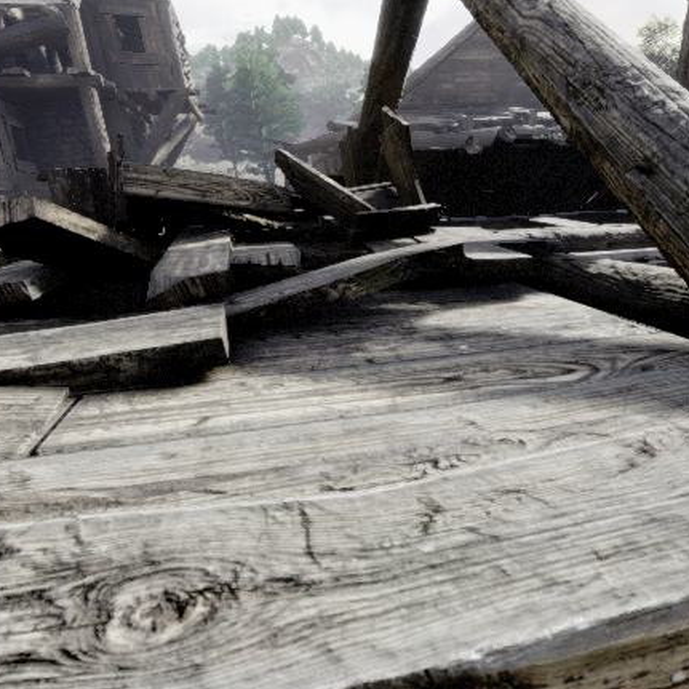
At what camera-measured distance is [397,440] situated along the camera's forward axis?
1.19 m

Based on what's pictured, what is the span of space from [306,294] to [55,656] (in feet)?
5.70

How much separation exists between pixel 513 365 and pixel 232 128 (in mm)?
36052

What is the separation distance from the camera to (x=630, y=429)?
3.72ft

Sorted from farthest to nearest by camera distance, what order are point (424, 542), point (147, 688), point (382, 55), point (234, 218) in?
point (382, 55) → point (234, 218) → point (424, 542) → point (147, 688)

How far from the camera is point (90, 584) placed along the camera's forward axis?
28.7 inches

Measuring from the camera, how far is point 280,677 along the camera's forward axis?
1.86 feet

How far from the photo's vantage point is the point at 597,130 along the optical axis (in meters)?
2.07

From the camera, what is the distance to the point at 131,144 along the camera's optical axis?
60.2 feet

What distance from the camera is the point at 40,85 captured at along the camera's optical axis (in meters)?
14.2

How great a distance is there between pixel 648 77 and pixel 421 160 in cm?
582

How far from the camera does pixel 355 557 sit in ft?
2.44

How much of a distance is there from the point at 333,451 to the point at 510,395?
56 cm

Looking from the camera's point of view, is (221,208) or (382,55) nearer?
(221,208)

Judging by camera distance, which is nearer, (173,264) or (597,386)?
(597,386)

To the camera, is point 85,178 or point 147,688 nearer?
point 147,688

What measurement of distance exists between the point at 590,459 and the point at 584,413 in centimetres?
35

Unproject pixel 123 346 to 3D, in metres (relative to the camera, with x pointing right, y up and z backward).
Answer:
(-0.70, 0.00, -1.71)

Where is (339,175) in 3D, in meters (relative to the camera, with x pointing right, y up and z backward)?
(-0.04, 2.50, -7.57)

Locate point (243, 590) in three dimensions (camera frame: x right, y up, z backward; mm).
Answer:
(-129, -324, -689)

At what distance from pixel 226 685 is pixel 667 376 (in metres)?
1.38

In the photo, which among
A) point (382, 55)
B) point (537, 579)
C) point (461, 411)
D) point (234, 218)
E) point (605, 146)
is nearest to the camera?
point (537, 579)

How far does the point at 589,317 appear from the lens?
217 centimetres
